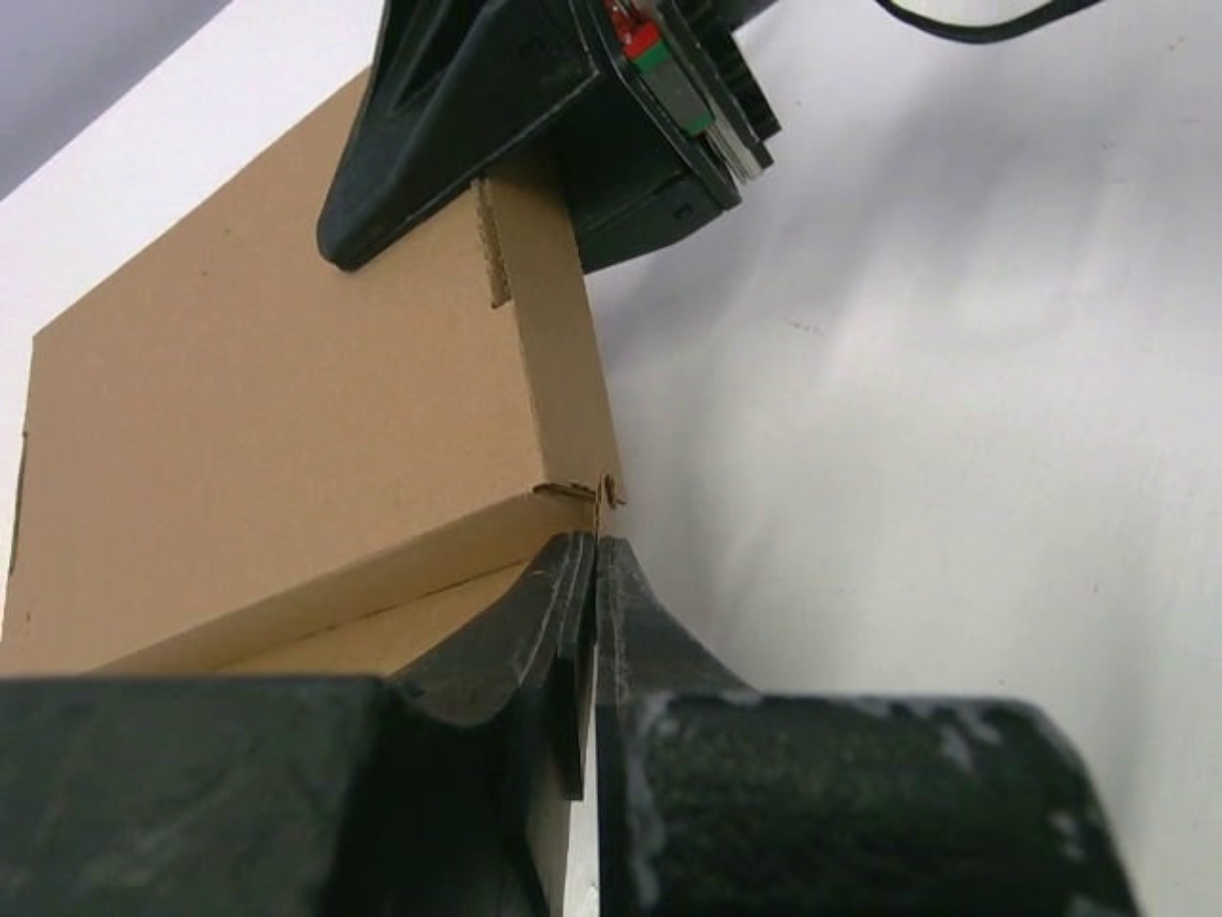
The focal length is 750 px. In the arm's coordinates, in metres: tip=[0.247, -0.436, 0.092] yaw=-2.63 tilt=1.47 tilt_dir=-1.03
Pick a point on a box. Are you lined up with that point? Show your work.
Box: pixel (287, 421)
Where the gripper would land if lowered straight down: (666, 670)
Gap right in the image: about -0.075 m
Gap up in the image: about 0.038 m
Image right, in the arm's axes = (cos(yaw), sin(yaw)) = (cos(-2.63), sin(-2.63)) = (-0.872, -0.490)
Image up, in the arm's axes = (-sin(yaw), cos(yaw)) = (0.490, -0.872)
Move = gap right * image right + gap up * image up = -0.075 * (-0.872, -0.490) + 0.038 * (0.490, -0.872) = (0.084, 0.004) m
New position = tip + move = (0.247, -0.436) + (0.084, 0.004) = (0.331, -0.432) m
Length of the move = sqrt(0.084^2 + 0.004^2) = 0.084 m
Lined up (within 0.02 m)? 0.084 >= 0.02, so no
